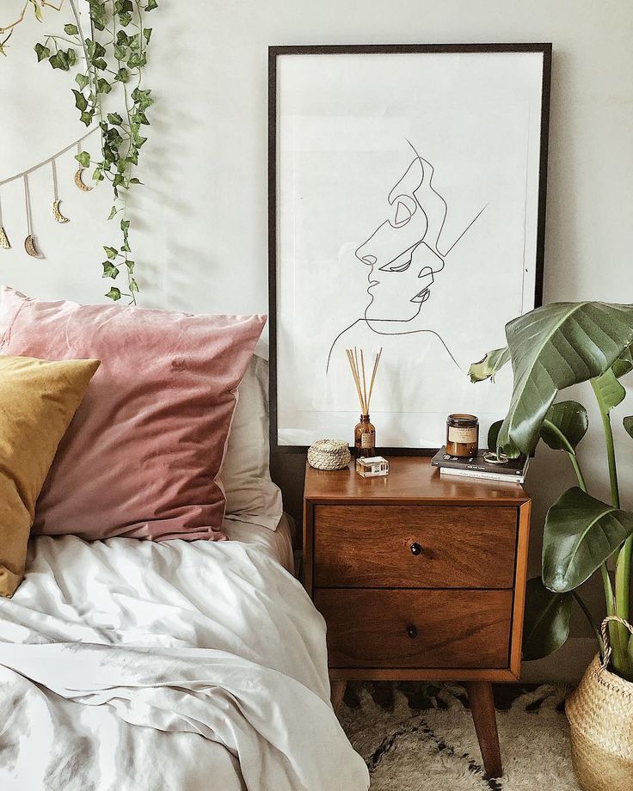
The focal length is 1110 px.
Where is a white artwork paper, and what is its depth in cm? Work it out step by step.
Location: (402, 234)
Opposite edges: (378, 444), (430, 55)
Apparent size = √((430 − 378)² + (444 − 55)²) = 392 px
Real size ≈ 94.6 cm
Distance = focal length × real size / apparent size = 1110 × 94.6 / 392 = 267.9 cm
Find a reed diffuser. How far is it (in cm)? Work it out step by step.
Location: (364, 401)
Opposite edges: (361, 349), (365, 456)
Apparent size = √((365 − 361)² + (456 − 349)²) = 107 px
Real size ≈ 25.9 cm
Distance = focal length × real size / apparent size = 1110 × 25.9 / 107 = 268.7 cm
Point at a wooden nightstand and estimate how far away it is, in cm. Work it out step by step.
Location: (420, 580)
Opposite edges: (345, 469), (500, 774)
Apparent size = √((500 − 345)² + (774 − 469)²) = 342 px
Real size ≈ 76.6 cm
Distance = focal length × real size / apparent size = 1110 × 76.6 / 342 = 248.6 cm
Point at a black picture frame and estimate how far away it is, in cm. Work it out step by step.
Location: (274, 187)
Opposite edges: (271, 451), (460, 45)
Apparent size = √((460 − 271)² + (451 − 45)²) = 448 px
Real size ≈ 105.4 cm
Distance = focal length × real size / apparent size = 1110 × 105.4 / 448 = 261.1 cm
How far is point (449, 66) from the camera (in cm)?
259.7
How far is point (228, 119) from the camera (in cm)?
267.7
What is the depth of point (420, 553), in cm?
246.3
